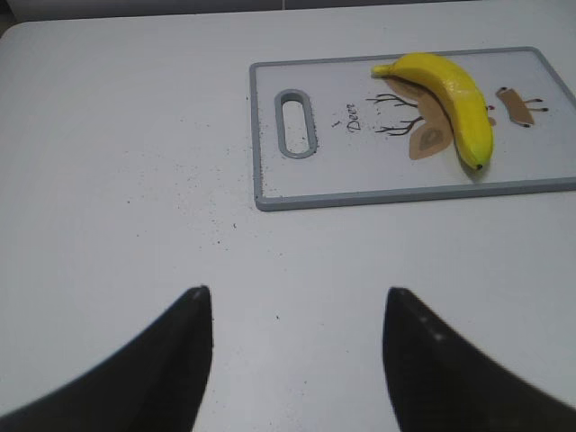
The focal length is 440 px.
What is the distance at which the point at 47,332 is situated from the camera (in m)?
0.36

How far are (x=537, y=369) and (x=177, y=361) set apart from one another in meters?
0.32

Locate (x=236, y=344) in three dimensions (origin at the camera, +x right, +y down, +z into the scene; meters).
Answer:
(-0.042, 0.110, 0.345)

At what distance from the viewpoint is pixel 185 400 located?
96 millimetres

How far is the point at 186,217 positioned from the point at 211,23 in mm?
341

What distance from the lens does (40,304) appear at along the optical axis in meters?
0.38

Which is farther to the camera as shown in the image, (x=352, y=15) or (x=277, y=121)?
(x=352, y=15)

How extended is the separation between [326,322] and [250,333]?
60 millimetres

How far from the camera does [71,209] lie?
43.7 centimetres

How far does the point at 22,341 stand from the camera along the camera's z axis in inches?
13.98

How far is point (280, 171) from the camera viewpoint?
450mm

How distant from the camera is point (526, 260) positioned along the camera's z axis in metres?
0.38

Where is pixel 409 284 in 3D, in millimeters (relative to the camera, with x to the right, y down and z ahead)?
(99, 68, 369)

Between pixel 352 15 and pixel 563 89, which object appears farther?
pixel 352 15

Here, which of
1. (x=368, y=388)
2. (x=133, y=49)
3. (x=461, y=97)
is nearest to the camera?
(x=368, y=388)

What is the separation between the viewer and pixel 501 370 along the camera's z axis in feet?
0.26

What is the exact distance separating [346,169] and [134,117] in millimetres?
257
